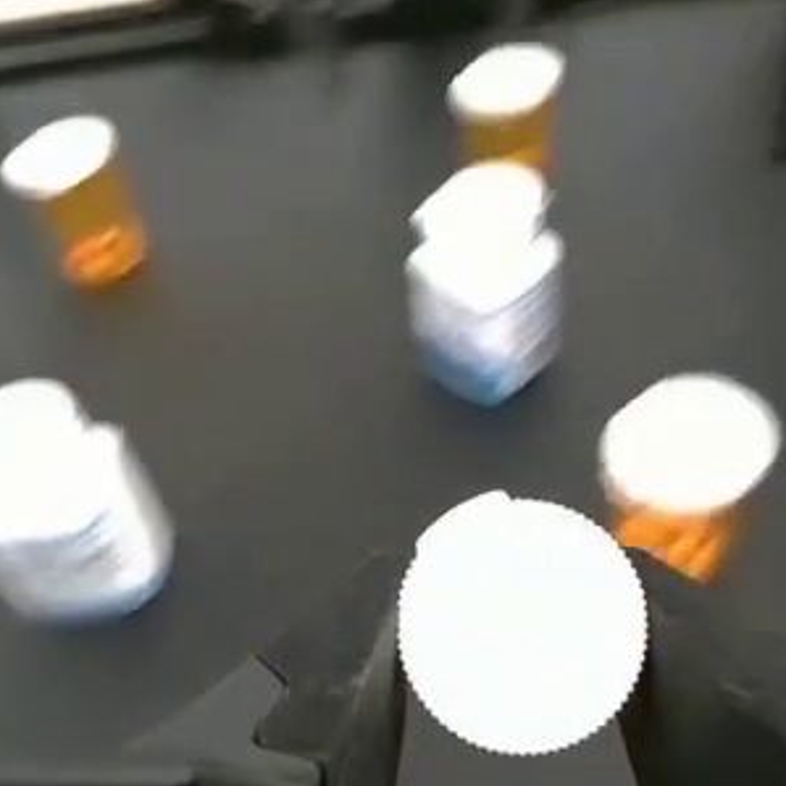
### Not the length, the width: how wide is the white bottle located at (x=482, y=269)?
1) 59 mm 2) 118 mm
1

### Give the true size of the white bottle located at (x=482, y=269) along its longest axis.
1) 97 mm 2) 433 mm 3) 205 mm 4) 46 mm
1

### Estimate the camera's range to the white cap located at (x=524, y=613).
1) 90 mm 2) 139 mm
1

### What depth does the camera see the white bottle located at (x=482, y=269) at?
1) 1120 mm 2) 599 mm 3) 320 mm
3

